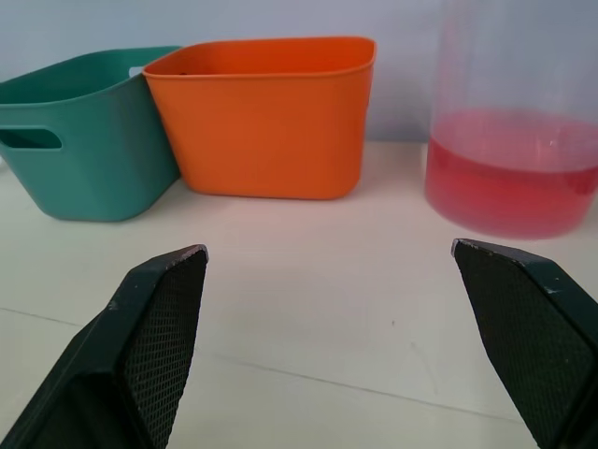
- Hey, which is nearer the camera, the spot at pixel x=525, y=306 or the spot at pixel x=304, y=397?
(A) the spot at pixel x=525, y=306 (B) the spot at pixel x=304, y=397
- A
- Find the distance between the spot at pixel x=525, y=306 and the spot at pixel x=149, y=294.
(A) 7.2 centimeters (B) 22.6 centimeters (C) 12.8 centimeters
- A
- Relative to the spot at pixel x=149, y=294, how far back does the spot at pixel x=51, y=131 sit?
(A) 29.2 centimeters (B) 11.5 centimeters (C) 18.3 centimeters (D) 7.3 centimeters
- A
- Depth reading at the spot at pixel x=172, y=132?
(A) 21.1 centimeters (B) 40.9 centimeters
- B
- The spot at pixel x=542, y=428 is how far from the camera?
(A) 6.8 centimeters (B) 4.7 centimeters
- A
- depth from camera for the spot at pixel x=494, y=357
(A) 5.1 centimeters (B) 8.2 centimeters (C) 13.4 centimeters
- B
